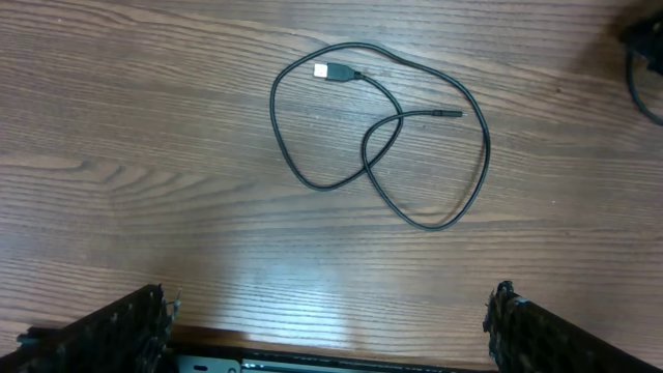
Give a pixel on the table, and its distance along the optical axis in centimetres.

(125, 155), 35.9 centimetres

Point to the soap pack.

I can't spot any soap pack.

